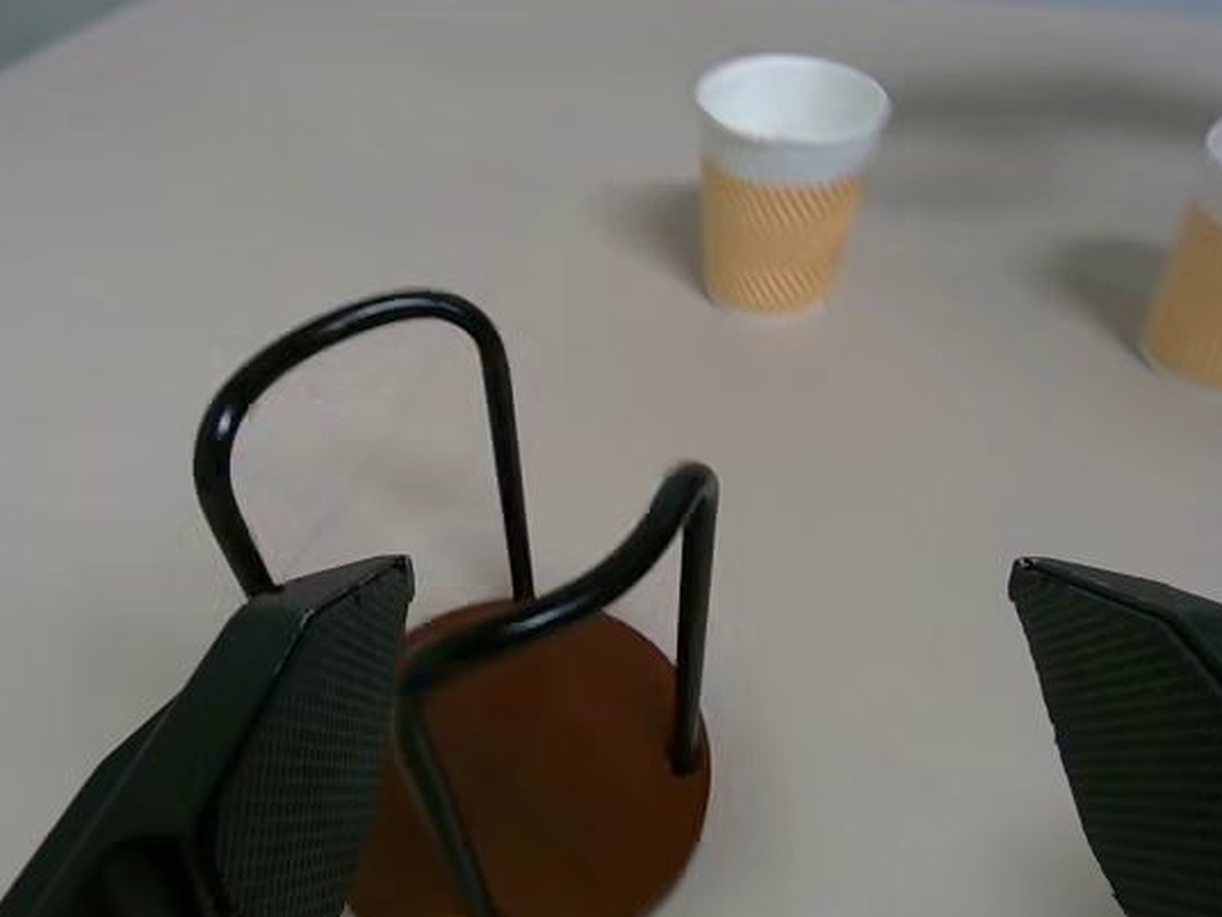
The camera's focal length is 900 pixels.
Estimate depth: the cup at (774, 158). About 31.6 cm.
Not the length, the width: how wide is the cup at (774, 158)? About 5.9 cm.
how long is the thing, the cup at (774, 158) About 10.0 cm.
